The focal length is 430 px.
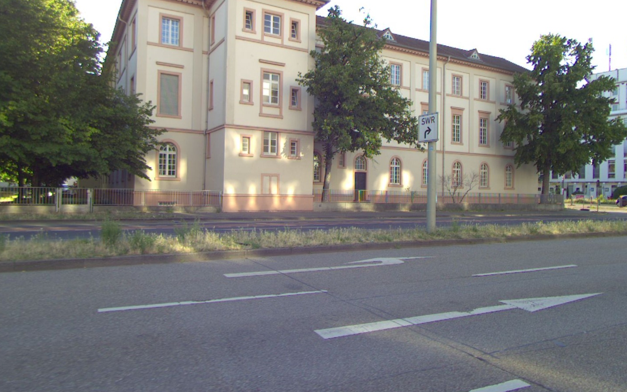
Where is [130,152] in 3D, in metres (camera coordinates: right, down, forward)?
(-9.84, -2.26, 22.74)

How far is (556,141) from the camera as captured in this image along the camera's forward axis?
3662 cm

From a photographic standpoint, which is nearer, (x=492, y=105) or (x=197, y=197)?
(x=197, y=197)

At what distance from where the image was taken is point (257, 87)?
2525 centimetres

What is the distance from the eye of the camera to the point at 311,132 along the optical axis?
27.1 metres

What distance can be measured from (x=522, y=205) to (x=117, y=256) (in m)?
37.0

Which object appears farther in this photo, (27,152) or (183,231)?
(27,152)

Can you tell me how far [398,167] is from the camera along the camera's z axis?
36.4m

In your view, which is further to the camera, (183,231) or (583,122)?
(583,122)

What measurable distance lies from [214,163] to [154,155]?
3.85m

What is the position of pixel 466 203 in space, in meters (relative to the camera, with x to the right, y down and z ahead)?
(11.72, 0.50, 34.35)

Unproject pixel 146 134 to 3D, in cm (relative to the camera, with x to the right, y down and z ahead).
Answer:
(-1009, -356, 2556)

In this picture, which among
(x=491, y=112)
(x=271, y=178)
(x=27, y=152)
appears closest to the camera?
(x=27, y=152)

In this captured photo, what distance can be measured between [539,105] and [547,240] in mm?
32688

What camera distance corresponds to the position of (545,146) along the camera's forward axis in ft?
126

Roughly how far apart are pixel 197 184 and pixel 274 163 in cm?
541

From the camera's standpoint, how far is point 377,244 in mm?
10403

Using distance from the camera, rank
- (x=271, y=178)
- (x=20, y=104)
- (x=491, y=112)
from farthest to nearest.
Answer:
(x=491, y=112), (x=271, y=178), (x=20, y=104)

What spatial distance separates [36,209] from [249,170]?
11.0 metres

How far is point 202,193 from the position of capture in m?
27.2

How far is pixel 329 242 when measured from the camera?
9788mm

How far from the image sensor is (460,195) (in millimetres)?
40055

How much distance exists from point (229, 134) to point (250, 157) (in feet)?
5.92
